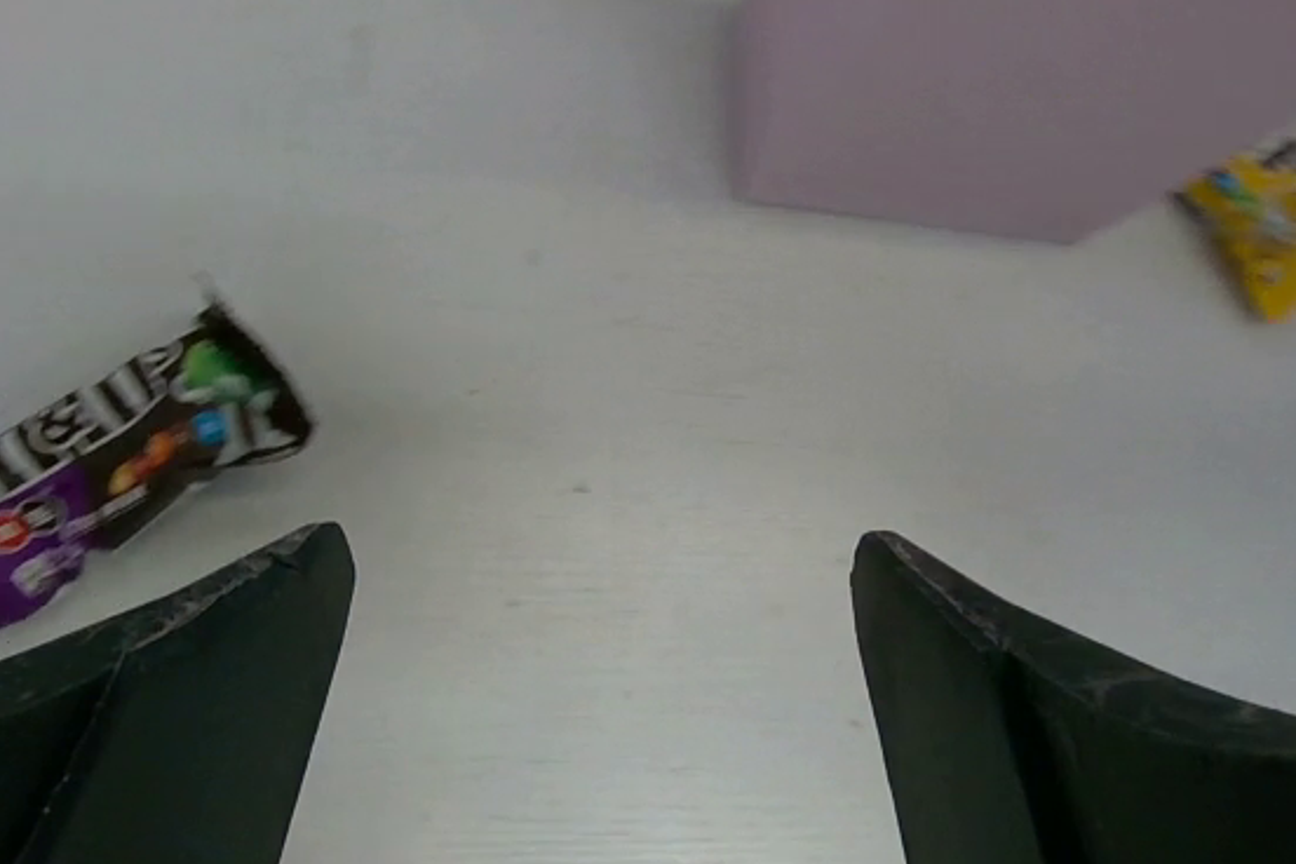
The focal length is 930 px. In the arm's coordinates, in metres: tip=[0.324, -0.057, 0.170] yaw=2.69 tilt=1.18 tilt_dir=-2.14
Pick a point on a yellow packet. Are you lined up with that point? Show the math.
Yellow packet: at (1271, 207)
Spot straight below the gripper: (485, 624)
Offset right in the picture ~ 0.306 m
Offset up in the picture ~ 0.173 m
Picture right, in the arm's axes = (cos(yaw), sin(yaw)) = (cos(2.69), sin(2.69)) = (-0.900, 0.436)
Picture up, in the arm's axes = (-sin(yaw), cos(yaw)) = (-0.436, -0.900)
Move = offset right * picture right + offset up * picture up = 0.306 * (-0.900, 0.436) + 0.173 * (-0.436, -0.900) = (-0.351, -0.022) m
Target = tip + move = (0.324, -0.057) + (-0.351, -0.022) = (-0.027, -0.079) m
Length of the move = sqrt((-0.351)**2 + (-0.022)**2) = 0.352 m
Lined up (within 0.02 m)? 0.352 >= 0.02, so no
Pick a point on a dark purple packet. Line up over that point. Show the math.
Dark purple packet: at (76, 477)
Spot straight below the gripper: (485, 624)
Offset right in the picture ~ -0.114 m
Offset up in the picture ~ 0.033 m
Picture right, in the arm's axes = (cos(yaw), sin(yaw)) = (cos(2.69), sin(2.69)) = (-0.900, 0.436)
Picture up, in the arm's axes = (-sin(yaw), cos(yaw)) = (-0.436, -0.900)
Move = offset right * picture right + offset up * picture up = -0.114 * (-0.900, 0.436) + 0.033 * (-0.436, -0.900) = (0.088, -0.079) m
Target = tip + move = (0.324, -0.057) + (0.088, -0.079) = (0.412, -0.136) m
Length of the move = sqrt(0.088**2 + (-0.079)**2) = 0.118 m
Lined up already (within 0.02 m)? 0.118 >= 0.02, so no
